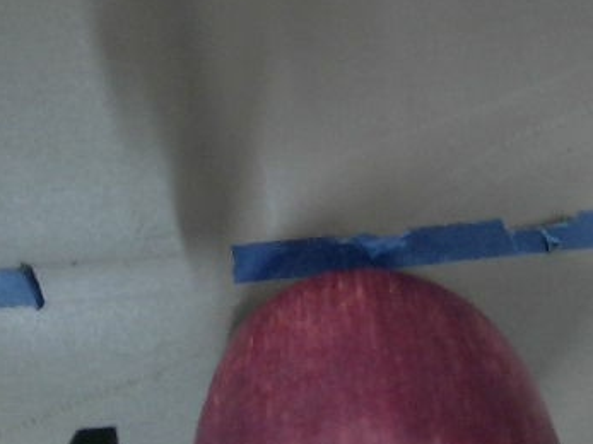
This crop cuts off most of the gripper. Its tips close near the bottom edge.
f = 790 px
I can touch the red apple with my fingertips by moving zero centimetres right, two centimetres up and three centimetres back.
